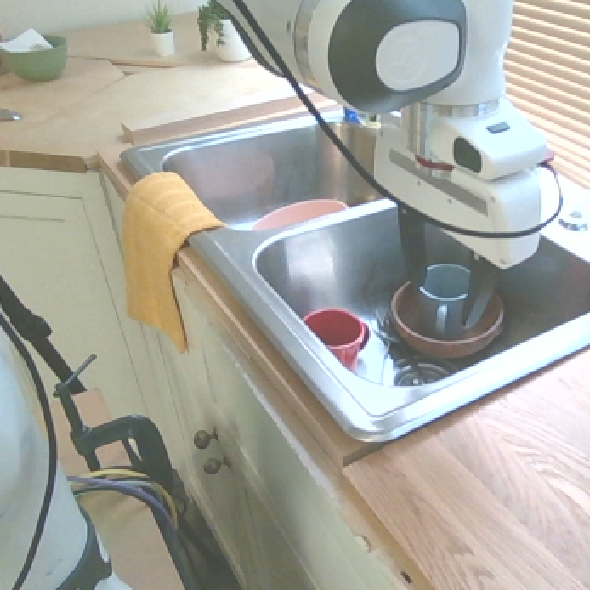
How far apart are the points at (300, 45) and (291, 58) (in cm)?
2.1
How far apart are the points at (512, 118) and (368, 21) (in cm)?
16.1
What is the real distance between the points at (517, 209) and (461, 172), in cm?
5.5
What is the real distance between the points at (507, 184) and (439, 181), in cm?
8.7
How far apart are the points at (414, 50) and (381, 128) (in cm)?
19.0
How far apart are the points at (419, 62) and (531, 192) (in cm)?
14.0
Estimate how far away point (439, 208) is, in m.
0.607
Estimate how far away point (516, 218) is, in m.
0.532
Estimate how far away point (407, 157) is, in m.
0.625
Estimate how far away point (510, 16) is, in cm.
50.4
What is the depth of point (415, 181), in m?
0.623
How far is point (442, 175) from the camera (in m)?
0.590
